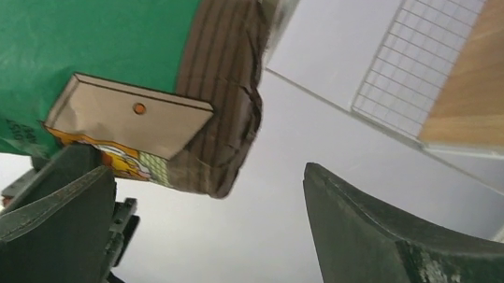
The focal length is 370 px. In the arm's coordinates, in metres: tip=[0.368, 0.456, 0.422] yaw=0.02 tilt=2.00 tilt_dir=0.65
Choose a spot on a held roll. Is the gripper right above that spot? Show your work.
Held roll: pixel (100, 28)
Going straight down, the gripper lands at: (208, 171)
Error right in the picture ≈ 0.030 m (measured parallel to the ground, though from here the point appears left of the landing spot)
Error up in the picture ≈ -0.005 m (measured parallel to the ground, though from here the point appears above the landing spot)
Picture right, in the arm's axes = (cos(yaw), sin(yaw)) = (cos(0.02), sin(0.02)) = (1.000, 0.020)
Picture up, in the arm's axes = (-sin(yaw), cos(yaw)) = (-0.020, 1.000)
Move = error right * picture right + error up * picture up = 0.030 * (1.000, 0.020) + (-0.005) * (-0.020, 1.000) = (0.030, -0.004) m
Goal = tip + move = (0.368, 0.456) + (0.030, -0.004) = (0.398, 0.452) m
Length of the move = sqrt(0.030^2 + (-0.004)^2) = 0.030 m
Lined up (within 0.02 m)? 0.030 >= 0.02, so no
